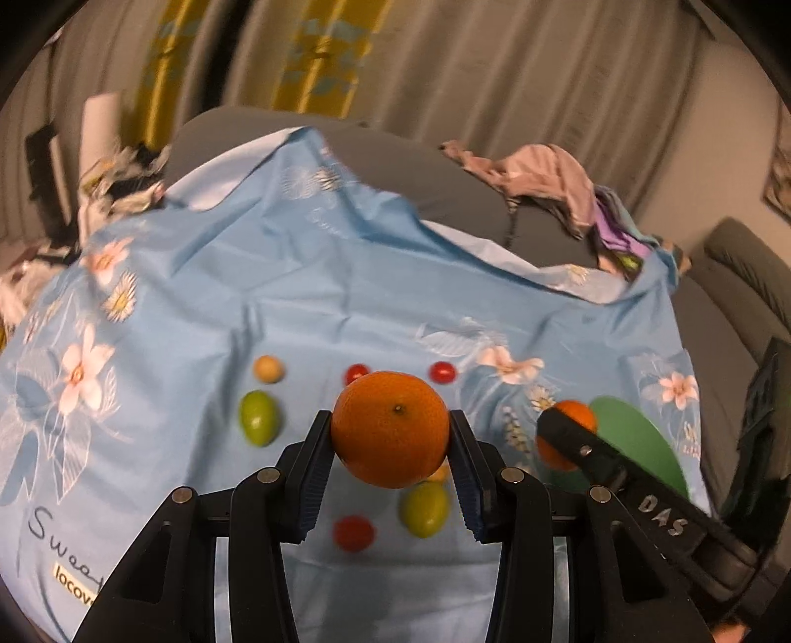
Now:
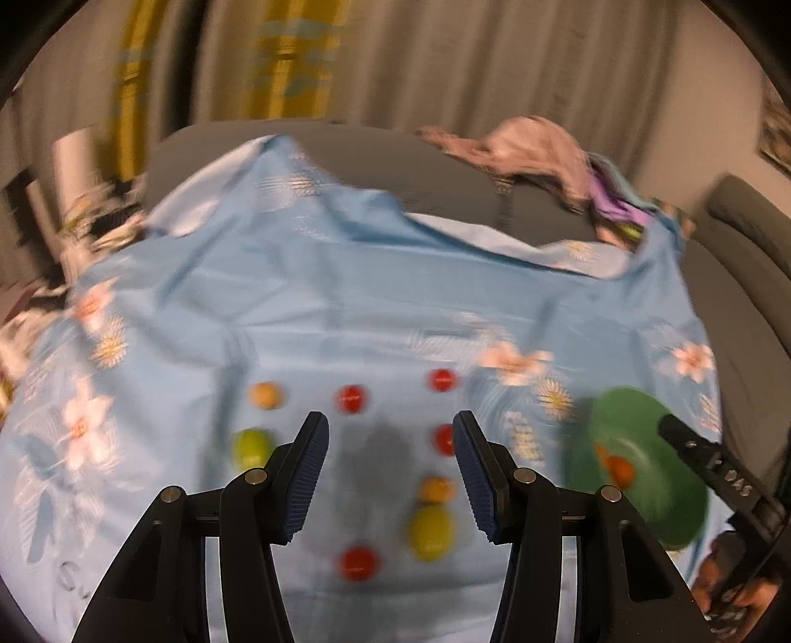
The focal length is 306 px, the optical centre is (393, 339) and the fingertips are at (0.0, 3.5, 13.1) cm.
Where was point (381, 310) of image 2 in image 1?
[389, 303]
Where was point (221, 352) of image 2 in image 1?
[239, 316]
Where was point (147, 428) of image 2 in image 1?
[149, 380]
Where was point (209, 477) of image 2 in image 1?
[212, 433]
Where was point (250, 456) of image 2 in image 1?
[258, 417]
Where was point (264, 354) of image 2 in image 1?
[274, 328]
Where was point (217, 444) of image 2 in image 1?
[223, 403]
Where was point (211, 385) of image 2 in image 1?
[223, 345]
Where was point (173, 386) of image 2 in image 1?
[183, 343]
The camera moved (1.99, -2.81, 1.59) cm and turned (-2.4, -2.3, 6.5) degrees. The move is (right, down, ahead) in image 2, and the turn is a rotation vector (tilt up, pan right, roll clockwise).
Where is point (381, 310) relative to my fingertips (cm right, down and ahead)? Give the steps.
In image 1: (389, 303)
Lens distortion: small
With the camera's turn undone = (389, 303) rotated by (2.4, 2.3, -6.5) degrees = (396, 290)
Shift in y = 290 − 310 = -20 px
Pixels from centre = 290 − 339 = -49 px
Depth = (focal length × move down − pixels from centre × move ahead) / shift = (306 × (-2.81) − (-49) × 1.59) / (-20) = (-859.86 − (-77.91)) / (-20) = -781.95 / (-20) = 39.1 cm
Right of the camera = (x − centre x) × depth / focal length = (381 − 393) × 39.1 / 306 = -1.5 cm
Down from the camera = (y − centre y) × depth / focal length = (310 − 339) × 39.1 / 306 = -3.7 cm
Offset = (right, down, depth) − fingertips = (-1.5, -3.7, 39.1) − (0.0, 3.5, 13.1) = (-1.5, -7.2, 26.0) cm
Would the fingertips close on that exact spot? no
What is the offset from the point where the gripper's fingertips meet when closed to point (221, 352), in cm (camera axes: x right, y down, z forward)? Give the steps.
In image 1: (239, 316)
Lens distortion: too large to triangulate
Estimated depth ≈ 25.7 cm
Right of the camera ≈ -16.3 cm
Down from the camera ≈ 1.2 cm
Offset = (right, down, depth) − fingertips = (-16.3, 1.2, 25.7) − (0.0, 3.5, 13.1) = (-16.3, -2.3, 12.6) cm
Would the fingertips close on that exact spot? no
